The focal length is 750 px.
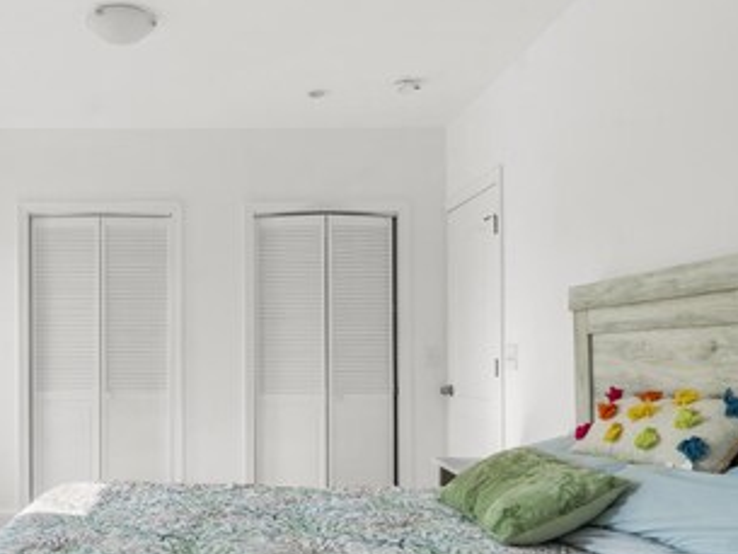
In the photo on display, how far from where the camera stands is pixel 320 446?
182 inches

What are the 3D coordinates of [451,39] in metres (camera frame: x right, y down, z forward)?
(0.33, -1.05, 3.60)

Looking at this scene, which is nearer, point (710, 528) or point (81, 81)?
point (710, 528)

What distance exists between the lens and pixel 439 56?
3.79 meters

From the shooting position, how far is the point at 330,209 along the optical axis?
15.6 feet

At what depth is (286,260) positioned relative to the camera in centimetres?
469

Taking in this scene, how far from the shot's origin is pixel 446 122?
484 cm

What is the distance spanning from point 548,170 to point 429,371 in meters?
1.71

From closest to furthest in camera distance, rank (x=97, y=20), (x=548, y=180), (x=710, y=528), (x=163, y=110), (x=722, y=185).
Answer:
(x=710, y=528), (x=722, y=185), (x=97, y=20), (x=548, y=180), (x=163, y=110)

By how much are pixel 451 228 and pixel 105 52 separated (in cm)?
230

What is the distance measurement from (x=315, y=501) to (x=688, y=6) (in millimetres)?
1881

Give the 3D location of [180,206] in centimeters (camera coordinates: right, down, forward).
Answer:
(-118, -44, 455)

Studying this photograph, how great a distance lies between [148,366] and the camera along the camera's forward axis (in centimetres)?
446

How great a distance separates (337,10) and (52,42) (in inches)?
50.6

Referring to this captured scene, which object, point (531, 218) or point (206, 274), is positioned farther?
point (206, 274)

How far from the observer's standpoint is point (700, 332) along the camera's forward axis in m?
2.39

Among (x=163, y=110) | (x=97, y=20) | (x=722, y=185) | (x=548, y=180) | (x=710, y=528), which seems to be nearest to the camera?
(x=710, y=528)

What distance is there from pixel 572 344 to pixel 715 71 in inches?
45.7

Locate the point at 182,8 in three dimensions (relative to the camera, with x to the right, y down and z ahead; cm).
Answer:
(-77, -110, 306)

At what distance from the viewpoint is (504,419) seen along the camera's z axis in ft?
12.7

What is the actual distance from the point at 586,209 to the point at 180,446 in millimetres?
2683

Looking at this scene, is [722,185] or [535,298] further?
[535,298]

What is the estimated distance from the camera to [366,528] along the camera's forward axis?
6.88 ft
